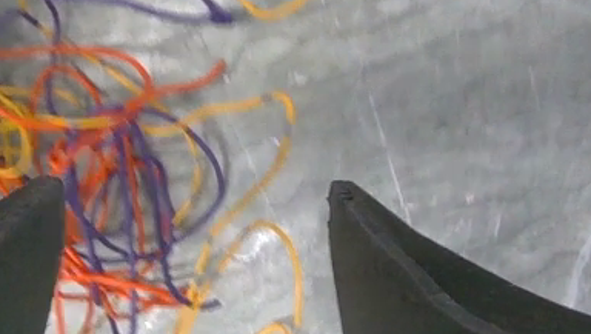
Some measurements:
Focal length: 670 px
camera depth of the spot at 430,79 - 20.7 cm.
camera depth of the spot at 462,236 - 21.8 cm.
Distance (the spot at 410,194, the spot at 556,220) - 4.3 cm.
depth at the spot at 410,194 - 21.7 cm.
